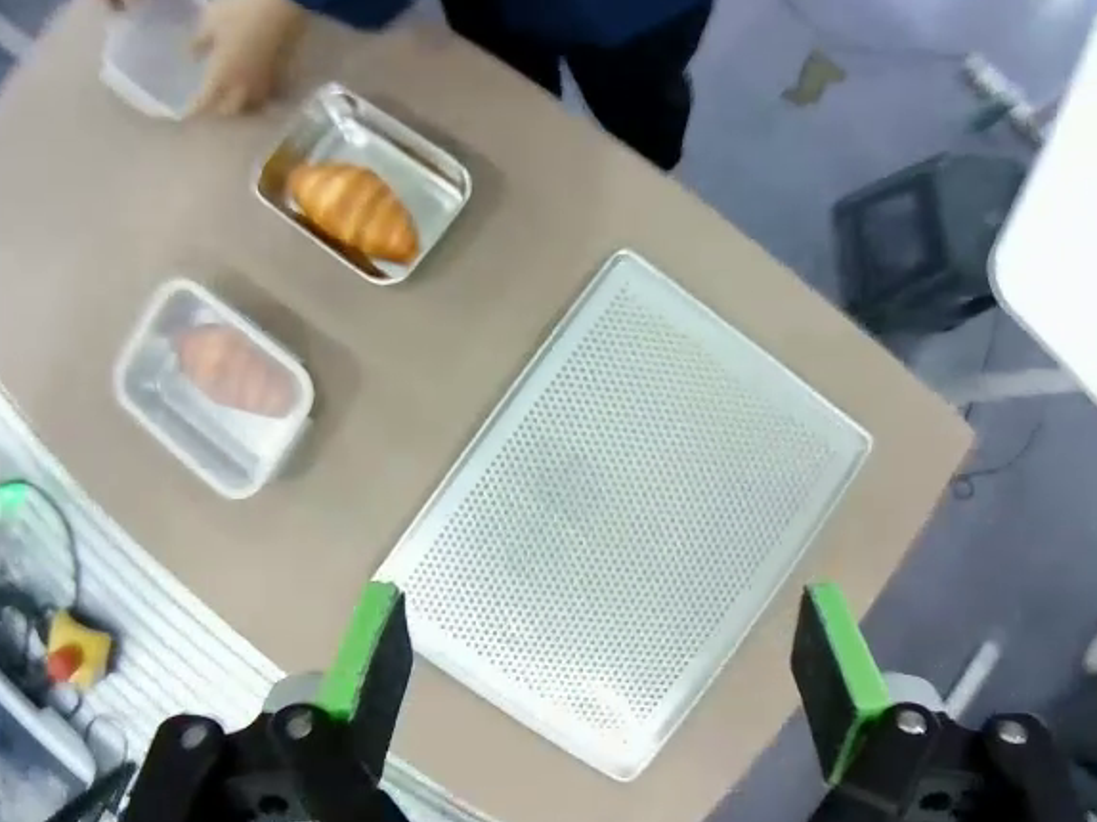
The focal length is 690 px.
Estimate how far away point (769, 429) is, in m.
0.63
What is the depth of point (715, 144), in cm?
158.6
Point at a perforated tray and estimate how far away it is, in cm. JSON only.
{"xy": [627, 509], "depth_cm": 61.6}
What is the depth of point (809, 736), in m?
1.50
